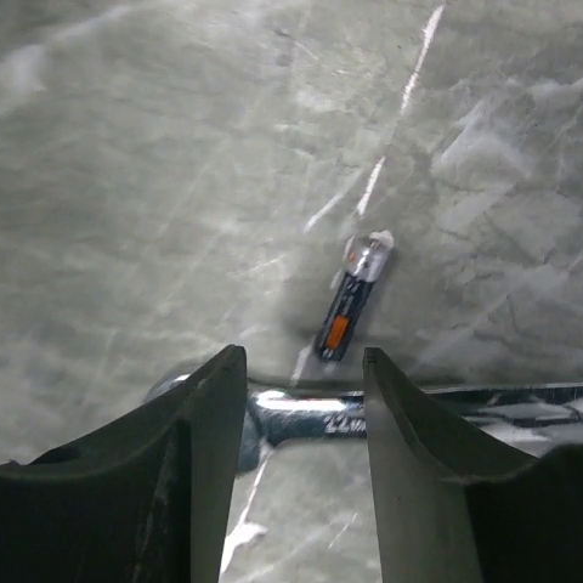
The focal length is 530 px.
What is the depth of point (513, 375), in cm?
15.6
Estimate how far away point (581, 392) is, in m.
0.15
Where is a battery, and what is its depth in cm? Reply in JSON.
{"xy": [371, 249], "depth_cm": 15.0}
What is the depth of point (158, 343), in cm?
18.1
